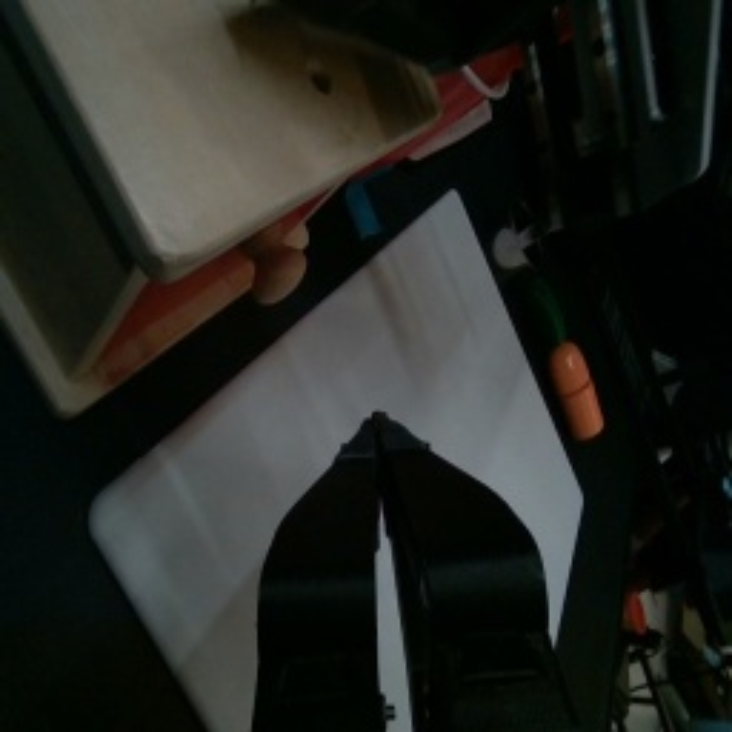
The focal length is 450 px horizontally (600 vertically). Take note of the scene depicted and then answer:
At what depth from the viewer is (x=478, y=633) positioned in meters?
0.071

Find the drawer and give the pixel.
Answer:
[204,290]

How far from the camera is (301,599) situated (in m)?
0.070

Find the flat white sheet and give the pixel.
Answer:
[273,501]

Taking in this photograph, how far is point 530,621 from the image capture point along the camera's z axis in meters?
0.072
